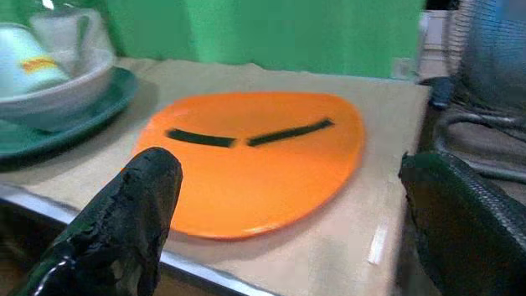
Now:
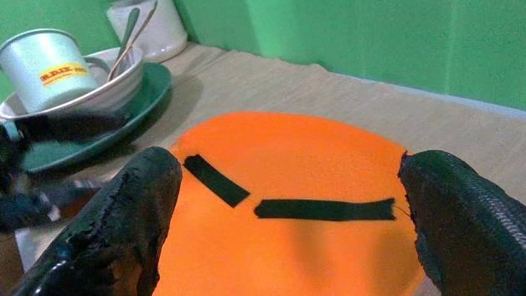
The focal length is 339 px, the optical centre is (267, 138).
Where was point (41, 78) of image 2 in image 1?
[21, 66]
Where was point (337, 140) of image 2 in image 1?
[294, 100]
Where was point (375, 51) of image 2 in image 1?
[299, 51]
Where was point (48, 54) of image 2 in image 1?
[22, 46]
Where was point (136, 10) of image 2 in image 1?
[85, 18]
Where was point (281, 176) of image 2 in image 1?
[266, 123]
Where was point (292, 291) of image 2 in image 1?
[308, 166]
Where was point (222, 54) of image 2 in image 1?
[158, 63]
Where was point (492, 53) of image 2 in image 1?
[370, 46]
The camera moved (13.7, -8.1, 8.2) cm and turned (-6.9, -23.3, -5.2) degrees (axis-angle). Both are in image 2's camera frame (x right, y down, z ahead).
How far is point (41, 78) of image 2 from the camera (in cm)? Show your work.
Same point in image 1: (21, 66)
Lens distortion: small
Corrected for the turn = (21, 66) rotated by (6.9, 23.3, 5.2) degrees = (194, 25)
Parallax in x = 194 - 41 = 153 px
Pixels from centre = 194 - 267 = -73 px
Depth = (focal length × move right - pixels from centre × move ahead) / parallax = (339 × 13.7 - (-73) × 8.2) / 153 = (4644.3 - (-598.6)) / 153 = 5242.9 / 153 = 34.3 cm
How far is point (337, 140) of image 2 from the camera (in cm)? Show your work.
Same point in image 1: (294, 100)
Lens distortion: small
Corrected for the turn = (294, 100) rotated by (6.9, 23.3, 5.2) degrees = (455, 59)
Parallax in x = 455 - 337 = 118 px
Pixels from centre = 455 - 267 = 188 px
Depth = (focal length × move right - pixels from centre × move ahead) / parallax = (339 × 13.7 - 188 × 8.2) / 118 = (4644.3 - 1541.6) / 118 = 3102.7 / 118 = 26.3 cm
